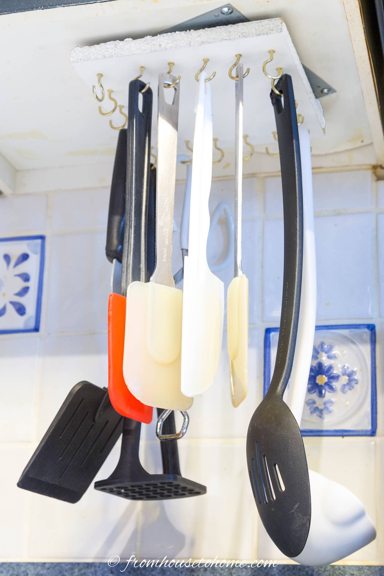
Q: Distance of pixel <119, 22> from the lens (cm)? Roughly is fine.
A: 70 centimetres
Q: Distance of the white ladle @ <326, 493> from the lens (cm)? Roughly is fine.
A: 70 centimetres
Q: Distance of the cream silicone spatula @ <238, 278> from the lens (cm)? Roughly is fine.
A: 67 centimetres
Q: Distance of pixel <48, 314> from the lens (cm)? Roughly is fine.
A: 88 centimetres
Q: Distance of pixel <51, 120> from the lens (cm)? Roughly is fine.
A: 83 centimetres
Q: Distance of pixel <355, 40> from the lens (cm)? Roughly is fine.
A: 70 centimetres
